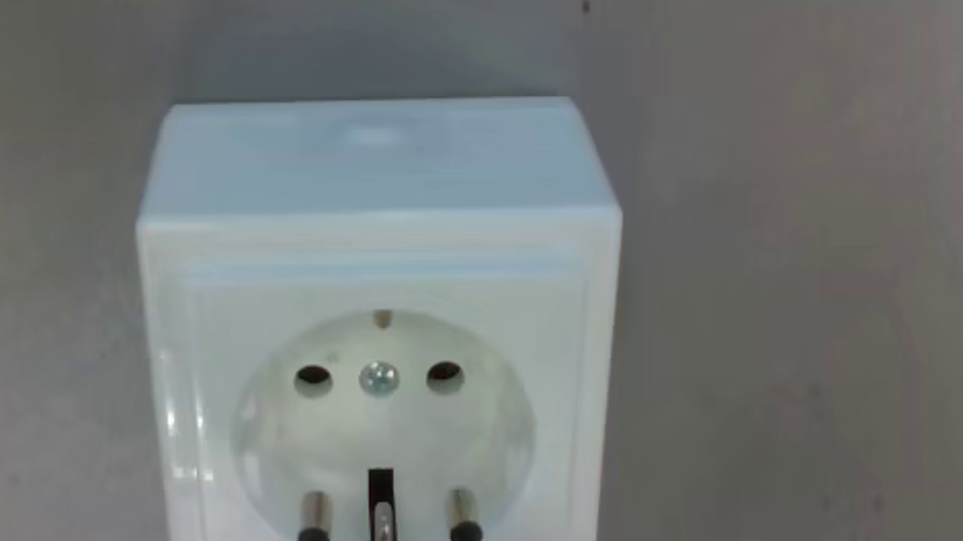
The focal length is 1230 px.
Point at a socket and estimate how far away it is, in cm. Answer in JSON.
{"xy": [382, 275], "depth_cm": 15.3}
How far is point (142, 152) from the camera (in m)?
0.196
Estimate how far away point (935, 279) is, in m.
0.210
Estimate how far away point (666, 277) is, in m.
0.208
